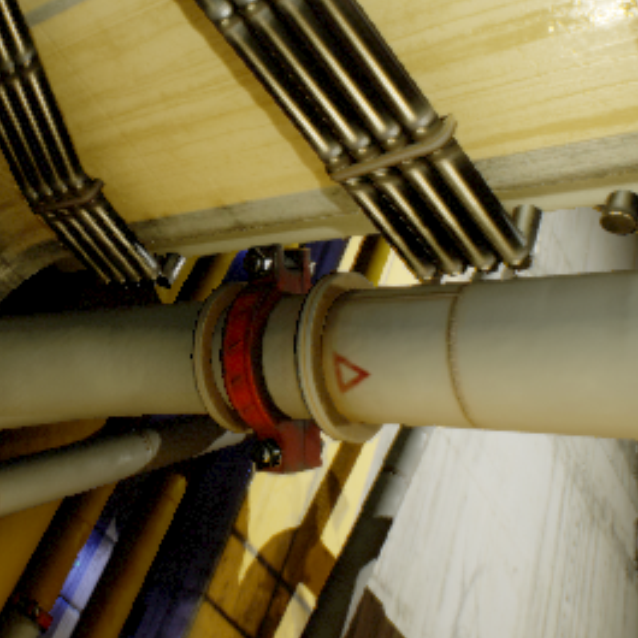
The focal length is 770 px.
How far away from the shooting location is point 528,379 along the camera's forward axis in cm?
255

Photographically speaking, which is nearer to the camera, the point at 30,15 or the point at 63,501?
the point at 30,15

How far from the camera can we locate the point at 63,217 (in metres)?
3.42

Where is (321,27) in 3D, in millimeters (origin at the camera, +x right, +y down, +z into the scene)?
(2, -849, 2200)

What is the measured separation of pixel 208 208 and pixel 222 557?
3.00 meters

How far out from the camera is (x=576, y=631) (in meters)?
10.9

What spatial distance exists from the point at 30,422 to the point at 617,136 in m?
2.51

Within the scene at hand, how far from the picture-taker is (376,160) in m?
2.51

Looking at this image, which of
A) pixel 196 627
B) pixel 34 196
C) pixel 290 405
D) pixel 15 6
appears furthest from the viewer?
pixel 196 627

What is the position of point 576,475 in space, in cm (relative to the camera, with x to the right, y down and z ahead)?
(316, 192, 1143)

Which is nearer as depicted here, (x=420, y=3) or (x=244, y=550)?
(x=420, y=3)

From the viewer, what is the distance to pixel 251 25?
7.38 ft

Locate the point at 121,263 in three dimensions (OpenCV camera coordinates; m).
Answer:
(-0.95, -0.26, 3.56)

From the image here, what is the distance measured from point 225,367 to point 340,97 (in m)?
1.19

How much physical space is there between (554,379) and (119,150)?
1.82m

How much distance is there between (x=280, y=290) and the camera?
320cm

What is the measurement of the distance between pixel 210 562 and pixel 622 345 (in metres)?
3.69

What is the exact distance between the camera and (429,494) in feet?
26.1

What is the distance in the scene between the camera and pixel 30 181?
3322 millimetres

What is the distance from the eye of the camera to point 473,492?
28.7 ft

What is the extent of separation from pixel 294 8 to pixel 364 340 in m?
1.19

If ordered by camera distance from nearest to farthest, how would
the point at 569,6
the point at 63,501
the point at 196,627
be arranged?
the point at 569,6 < the point at 63,501 < the point at 196,627

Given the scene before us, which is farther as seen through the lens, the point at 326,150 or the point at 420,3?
the point at 326,150
